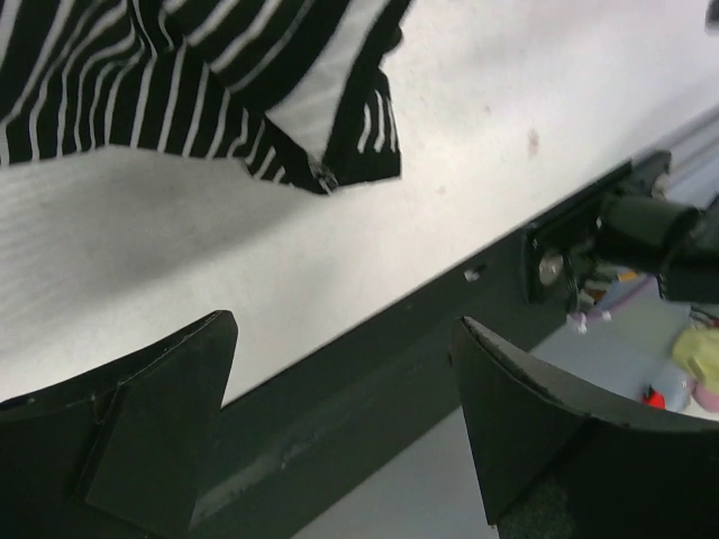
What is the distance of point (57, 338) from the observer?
7.19 inches

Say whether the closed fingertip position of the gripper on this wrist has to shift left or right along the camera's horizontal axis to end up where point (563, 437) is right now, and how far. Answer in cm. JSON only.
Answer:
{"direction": "right", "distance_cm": 3.6}

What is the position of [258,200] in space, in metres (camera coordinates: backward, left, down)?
(-0.210, 0.047, -0.035)

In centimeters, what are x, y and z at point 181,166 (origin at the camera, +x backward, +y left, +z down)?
(-18.6, 7.4, -4.6)

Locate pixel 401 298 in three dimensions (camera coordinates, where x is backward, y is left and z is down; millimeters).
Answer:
(-287, -29, 15)

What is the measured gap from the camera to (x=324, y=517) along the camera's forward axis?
321mm

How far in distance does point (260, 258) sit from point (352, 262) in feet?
0.185

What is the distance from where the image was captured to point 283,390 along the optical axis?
259 millimetres

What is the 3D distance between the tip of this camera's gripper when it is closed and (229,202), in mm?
91

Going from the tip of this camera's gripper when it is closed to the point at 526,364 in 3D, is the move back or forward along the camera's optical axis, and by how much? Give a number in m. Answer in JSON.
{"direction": "back", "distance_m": 0.051}

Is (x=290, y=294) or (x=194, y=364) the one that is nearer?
(x=194, y=364)

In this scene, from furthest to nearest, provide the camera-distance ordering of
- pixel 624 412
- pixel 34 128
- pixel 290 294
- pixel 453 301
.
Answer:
1. pixel 453 301
2. pixel 290 294
3. pixel 34 128
4. pixel 624 412

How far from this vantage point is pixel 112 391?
3.18 inches

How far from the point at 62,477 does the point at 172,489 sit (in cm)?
4.2

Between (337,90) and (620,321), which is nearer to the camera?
(337,90)

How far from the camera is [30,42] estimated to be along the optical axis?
0.119 meters

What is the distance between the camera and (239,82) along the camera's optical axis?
0.447 ft

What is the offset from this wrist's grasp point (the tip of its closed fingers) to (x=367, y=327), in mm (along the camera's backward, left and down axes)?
(-130, -12, 16)

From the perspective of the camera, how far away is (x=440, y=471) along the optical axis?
1.281 feet

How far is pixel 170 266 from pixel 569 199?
0.989ft

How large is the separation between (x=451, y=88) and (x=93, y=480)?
9.70 inches

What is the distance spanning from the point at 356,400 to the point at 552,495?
0.233 m

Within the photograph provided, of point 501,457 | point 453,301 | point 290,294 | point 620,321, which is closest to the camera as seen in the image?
point 501,457

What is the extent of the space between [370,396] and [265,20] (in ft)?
0.787

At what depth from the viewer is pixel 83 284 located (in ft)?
0.593

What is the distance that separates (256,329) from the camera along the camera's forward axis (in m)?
0.235

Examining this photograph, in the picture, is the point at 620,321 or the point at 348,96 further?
the point at 620,321
